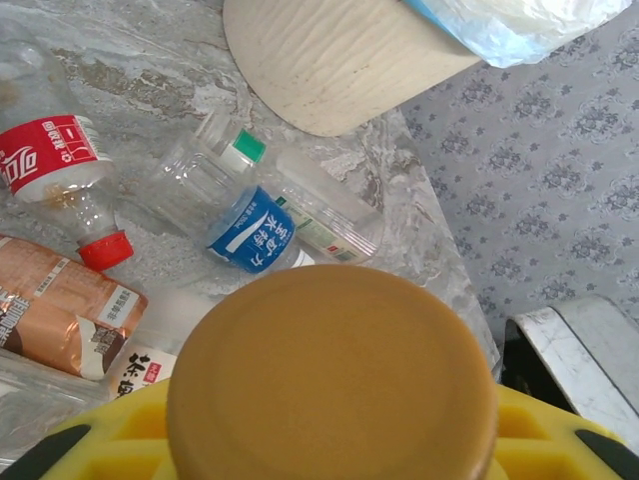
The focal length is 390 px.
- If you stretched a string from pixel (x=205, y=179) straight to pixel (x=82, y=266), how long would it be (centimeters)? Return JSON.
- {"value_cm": 14.7}
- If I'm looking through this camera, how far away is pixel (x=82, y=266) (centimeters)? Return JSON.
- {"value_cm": 23.4}
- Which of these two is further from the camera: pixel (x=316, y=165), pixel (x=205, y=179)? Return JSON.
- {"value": "pixel (x=316, y=165)"}
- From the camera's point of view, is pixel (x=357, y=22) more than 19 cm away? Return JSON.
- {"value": true}
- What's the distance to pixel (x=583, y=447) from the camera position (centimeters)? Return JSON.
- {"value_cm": 6.2}
